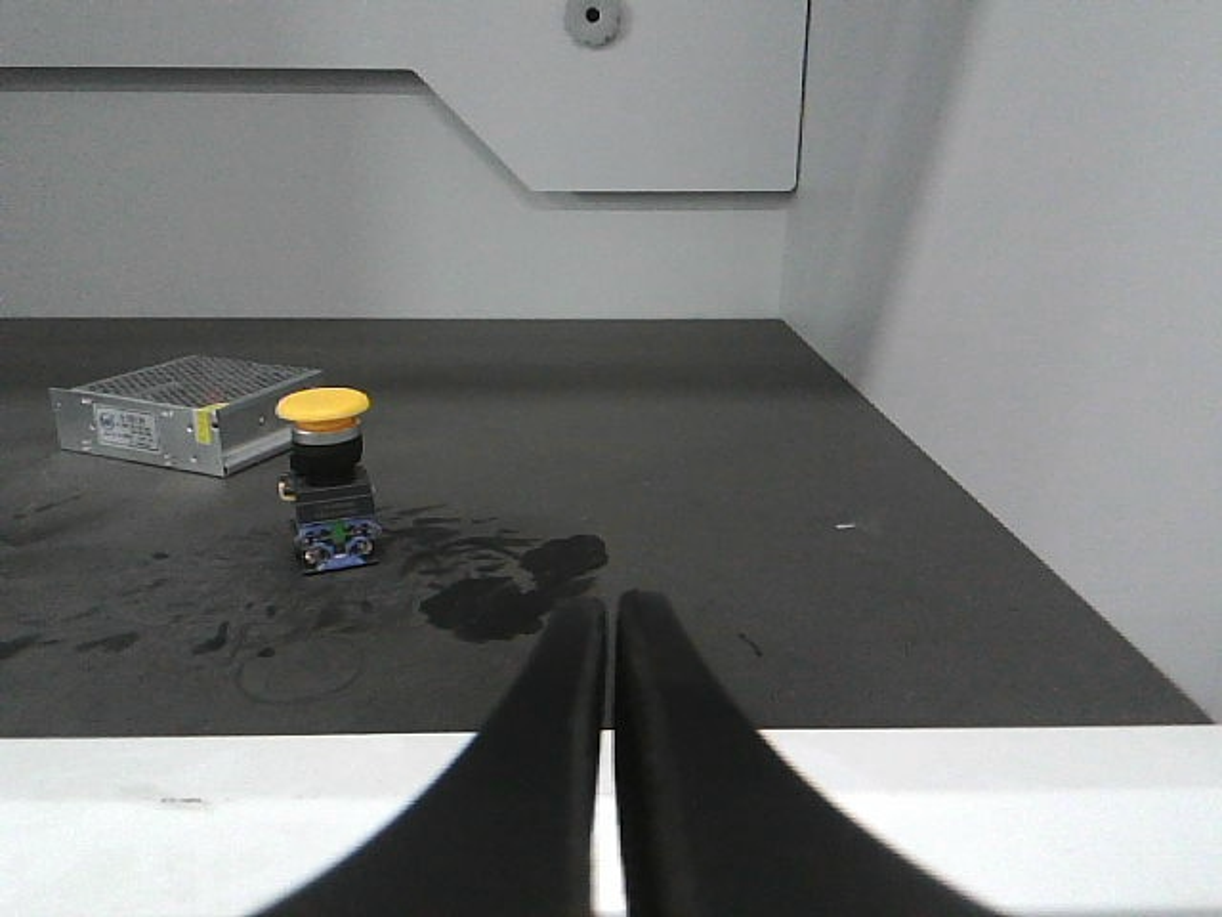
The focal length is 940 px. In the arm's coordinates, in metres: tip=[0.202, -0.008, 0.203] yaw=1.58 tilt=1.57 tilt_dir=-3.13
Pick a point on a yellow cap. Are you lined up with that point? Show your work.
Yellow cap: pixel (316, 409)
Spot straight below the gripper: below the picture
Error right in the picture ≈ -0.119 m
Error up in the picture ≈ 0.275 m
Picture right, in the arm's axes = (cos(yaw), sin(yaw)) = (cos(1.58), sin(1.58)) = (-0.009, 1.000)
Picture up, in the arm's axes = (-sin(yaw), cos(yaw)) = (-1.000, -0.009)
Move = error right × picture right + error up × picture up = -0.119 × (-0.009, 1.000) + 0.275 × (-1.000, -0.009) = (-0.274, -0.121) m
New position = tip + move = (0.202, -0.008) + (-0.274, -0.121) = (-0.072, -0.129) m
Length of the move = √((-0.274)² + (-0.121)²) = 0.300 m
Lined up (within 0.02 m)? 0.300 ≥ 0.02, so no
